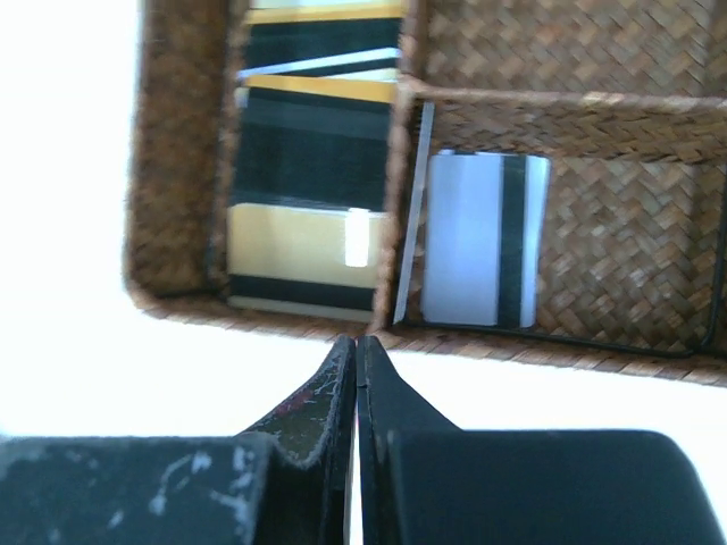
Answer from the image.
Q1. Answer this for the image: the grey-white card at (483, 239) closer to the camera than the brown woven tray at (595, 353)?
A1. No

Q2. Does the point at (532, 302) lie farther from the camera than the point at (426, 410)?
A2. Yes

Q3. Is the point at (412, 130) in front of the point at (709, 282), as seen from the camera?
A3. Yes

